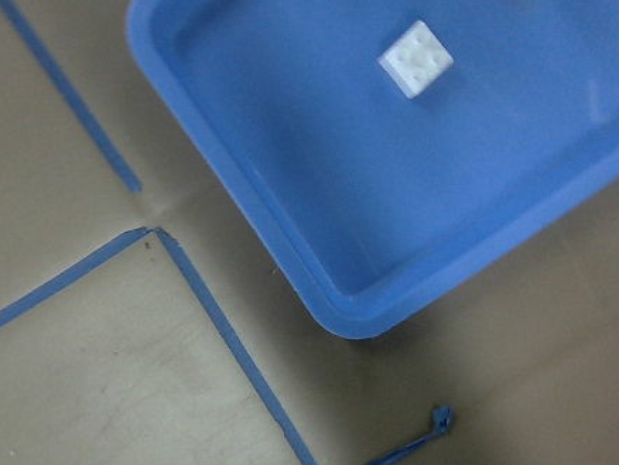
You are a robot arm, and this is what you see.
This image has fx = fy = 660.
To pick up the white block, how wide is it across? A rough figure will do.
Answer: 4 cm.
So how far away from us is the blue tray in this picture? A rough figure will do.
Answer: 46 cm.
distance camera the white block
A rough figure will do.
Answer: 43 cm.
